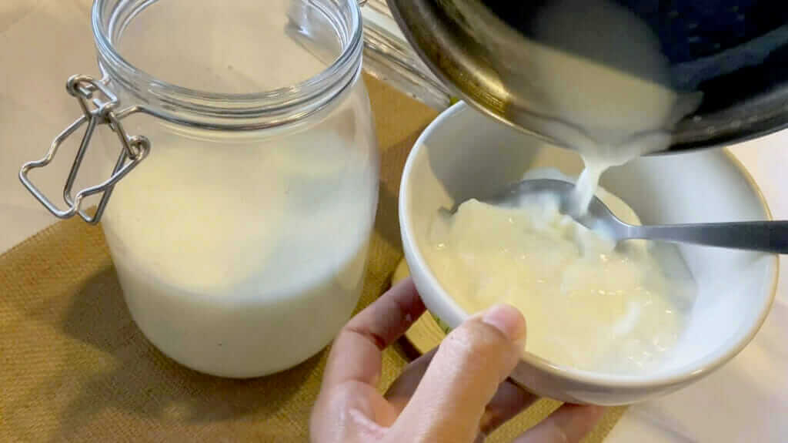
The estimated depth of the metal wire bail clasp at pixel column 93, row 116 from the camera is forty centimetres.
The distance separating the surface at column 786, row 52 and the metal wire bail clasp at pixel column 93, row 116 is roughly twenty-five centimetres.
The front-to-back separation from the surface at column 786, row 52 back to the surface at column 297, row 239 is seven centimetres.
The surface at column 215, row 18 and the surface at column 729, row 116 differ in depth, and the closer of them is the surface at column 729, row 116.
